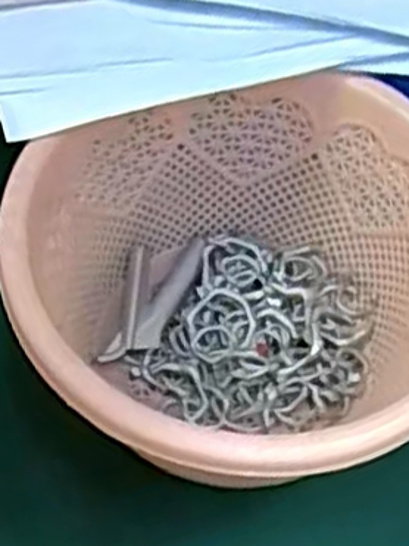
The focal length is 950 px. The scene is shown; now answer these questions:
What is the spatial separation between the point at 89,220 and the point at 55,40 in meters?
0.060

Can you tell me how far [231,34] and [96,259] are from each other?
9.2cm

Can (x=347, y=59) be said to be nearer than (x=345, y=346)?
Yes

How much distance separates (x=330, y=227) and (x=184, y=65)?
90mm

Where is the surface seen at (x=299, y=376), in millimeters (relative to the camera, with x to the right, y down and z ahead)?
(35, 38, 347)

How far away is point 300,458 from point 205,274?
4.99 inches

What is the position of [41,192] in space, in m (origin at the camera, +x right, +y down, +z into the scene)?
(-0.050, -0.025, 0.300)

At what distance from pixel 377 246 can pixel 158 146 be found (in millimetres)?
88

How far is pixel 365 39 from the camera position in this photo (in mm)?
318

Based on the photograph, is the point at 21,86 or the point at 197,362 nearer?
the point at 21,86

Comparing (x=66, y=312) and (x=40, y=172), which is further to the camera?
(x=66, y=312)

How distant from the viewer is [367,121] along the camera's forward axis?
1.079ft

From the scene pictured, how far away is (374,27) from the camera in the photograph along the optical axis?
320 mm

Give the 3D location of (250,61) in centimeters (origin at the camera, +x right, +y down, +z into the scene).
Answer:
(1.5, -6.7, 31.5)

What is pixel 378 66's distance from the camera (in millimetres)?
321

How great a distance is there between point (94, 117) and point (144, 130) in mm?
33

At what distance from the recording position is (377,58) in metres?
0.319

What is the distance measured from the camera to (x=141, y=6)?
12.94 inches

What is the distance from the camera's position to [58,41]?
0.317 m

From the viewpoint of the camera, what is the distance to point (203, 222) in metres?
0.378

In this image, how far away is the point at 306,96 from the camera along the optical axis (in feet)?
1.086
